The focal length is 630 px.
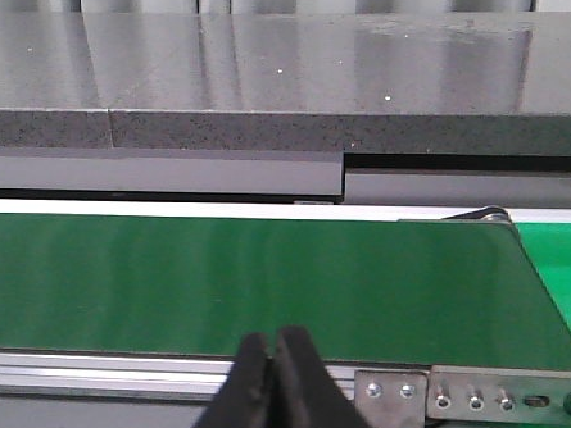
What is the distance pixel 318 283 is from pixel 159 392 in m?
0.11

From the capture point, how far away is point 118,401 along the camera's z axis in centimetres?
36.3

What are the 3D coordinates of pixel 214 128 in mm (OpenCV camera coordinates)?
(-66, -80, 589)

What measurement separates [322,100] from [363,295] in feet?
1.01

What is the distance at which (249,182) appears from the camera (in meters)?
0.62

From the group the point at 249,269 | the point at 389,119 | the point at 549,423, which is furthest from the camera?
the point at 389,119

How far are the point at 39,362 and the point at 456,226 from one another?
0.27 meters

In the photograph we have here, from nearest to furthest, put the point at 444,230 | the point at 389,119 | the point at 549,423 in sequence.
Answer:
the point at 549,423
the point at 444,230
the point at 389,119

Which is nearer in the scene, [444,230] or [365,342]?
[365,342]

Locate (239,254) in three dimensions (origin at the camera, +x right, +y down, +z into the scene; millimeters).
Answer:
(-29, 25, 393)

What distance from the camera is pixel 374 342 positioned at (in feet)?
1.03

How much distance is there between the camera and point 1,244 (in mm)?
404

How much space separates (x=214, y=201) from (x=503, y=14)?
74.4 centimetres

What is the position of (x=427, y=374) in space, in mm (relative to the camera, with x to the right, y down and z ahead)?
(66, 75, 297)

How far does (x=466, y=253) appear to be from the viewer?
0.39m

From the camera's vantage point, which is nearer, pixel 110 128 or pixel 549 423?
pixel 549 423

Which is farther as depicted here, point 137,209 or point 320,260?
point 137,209

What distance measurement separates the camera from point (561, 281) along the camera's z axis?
0.49 metres

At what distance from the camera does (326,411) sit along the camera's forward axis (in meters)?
0.08

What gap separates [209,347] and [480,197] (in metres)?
0.40

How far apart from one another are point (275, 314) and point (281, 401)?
24.8cm

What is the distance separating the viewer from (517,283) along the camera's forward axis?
0.36 metres

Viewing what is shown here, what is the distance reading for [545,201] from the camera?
0.62m
